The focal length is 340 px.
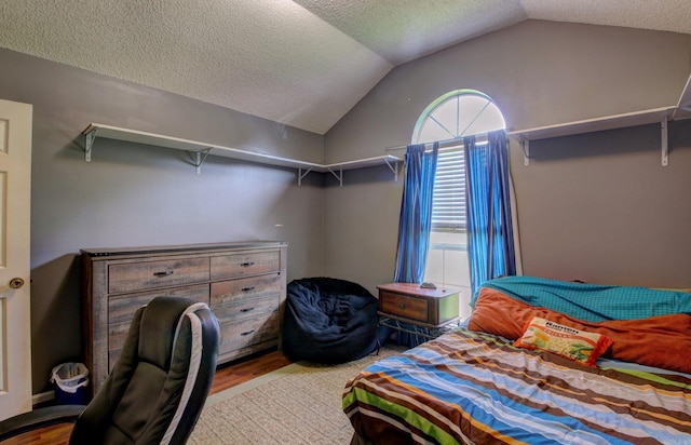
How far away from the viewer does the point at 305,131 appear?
4.08m

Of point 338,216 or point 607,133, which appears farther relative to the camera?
point 338,216

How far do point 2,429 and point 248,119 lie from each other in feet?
9.82

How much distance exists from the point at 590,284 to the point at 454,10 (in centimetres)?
223

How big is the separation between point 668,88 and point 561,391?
6.80ft

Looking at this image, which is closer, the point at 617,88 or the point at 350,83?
the point at 617,88

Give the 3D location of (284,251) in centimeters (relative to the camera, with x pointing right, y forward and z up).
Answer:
(-60, 331, -28)

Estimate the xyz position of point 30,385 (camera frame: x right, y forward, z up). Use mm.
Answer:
(-1972, 2115, -1018)

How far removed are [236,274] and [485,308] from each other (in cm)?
201

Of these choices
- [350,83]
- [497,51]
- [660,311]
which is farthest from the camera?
[350,83]

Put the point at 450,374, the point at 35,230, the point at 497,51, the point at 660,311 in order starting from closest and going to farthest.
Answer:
the point at 450,374
the point at 660,311
the point at 35,230
the point at 497,51

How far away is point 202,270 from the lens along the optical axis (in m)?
2.73

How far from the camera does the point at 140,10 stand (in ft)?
7.39

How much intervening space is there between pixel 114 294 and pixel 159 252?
39 centimetres

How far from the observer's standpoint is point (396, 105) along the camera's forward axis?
3602mm

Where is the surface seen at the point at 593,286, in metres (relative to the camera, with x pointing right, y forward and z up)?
(1.62, 2.21, -0.42)

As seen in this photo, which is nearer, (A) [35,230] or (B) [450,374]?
(B) [450,374]

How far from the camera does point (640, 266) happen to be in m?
2.26

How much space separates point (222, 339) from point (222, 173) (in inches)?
61.5

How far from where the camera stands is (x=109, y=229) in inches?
104

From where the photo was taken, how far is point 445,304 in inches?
113

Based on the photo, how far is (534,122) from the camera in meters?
2.68

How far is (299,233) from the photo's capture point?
4.05 m
